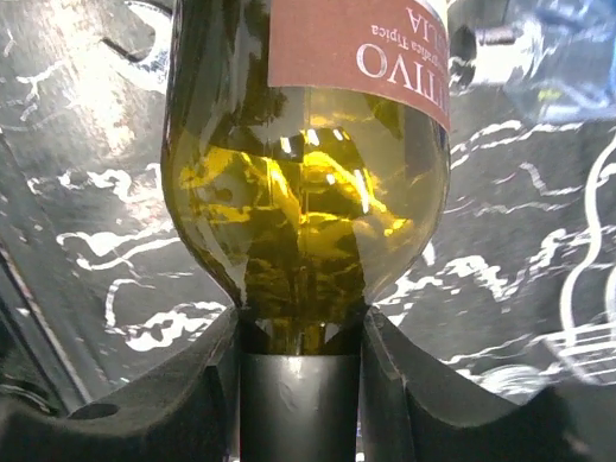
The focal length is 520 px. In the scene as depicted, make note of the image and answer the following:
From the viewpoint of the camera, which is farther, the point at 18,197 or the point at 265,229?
the point at 18,197

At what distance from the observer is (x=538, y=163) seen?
14.36 inches

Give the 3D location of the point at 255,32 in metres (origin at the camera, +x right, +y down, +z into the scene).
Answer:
(-0.011, -0.041, 0.106)

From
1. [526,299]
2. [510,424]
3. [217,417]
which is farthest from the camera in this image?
[526,299]

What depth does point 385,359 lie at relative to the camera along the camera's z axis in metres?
0.096

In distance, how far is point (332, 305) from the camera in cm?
11.4

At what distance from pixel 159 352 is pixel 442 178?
0.304 m

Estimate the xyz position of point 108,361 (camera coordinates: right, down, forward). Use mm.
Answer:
(-144, 94, 369)

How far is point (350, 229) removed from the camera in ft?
0.355

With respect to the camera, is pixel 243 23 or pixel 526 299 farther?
pixel 526 299

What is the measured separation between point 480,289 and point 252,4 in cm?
34.0

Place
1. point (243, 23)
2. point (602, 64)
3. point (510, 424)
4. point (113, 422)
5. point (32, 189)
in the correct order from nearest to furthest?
point (510, 424) < point (113, 422) < point (243, 23) < point (602, 64) < point (32, 189)

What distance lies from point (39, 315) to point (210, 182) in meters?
0.292

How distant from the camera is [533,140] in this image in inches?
14.03

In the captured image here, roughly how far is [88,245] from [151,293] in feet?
0.173

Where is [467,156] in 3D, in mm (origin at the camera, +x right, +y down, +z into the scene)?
(109, -51, 352)

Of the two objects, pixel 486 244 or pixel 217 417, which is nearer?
pixel 217 417

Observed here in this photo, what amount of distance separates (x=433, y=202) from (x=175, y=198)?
60mm

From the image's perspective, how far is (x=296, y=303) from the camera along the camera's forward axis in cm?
11.3

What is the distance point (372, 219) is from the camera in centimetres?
10.9

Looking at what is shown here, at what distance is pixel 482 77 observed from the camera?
0.271m

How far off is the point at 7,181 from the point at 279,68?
0.872 ft

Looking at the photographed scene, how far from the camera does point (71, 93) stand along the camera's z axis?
0.953 ft
